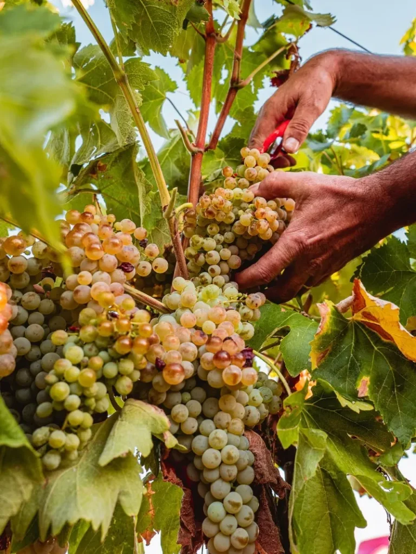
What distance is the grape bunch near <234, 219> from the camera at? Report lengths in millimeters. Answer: 775 mm
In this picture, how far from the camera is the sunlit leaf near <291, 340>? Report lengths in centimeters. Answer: 72.6 cm
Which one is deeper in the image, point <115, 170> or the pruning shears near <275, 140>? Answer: the pruning shears near <275, 140>
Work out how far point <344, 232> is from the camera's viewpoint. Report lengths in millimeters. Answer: 851 mm
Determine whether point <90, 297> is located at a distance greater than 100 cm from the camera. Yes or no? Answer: no
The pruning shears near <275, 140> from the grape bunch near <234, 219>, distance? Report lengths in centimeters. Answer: 24.0 cm
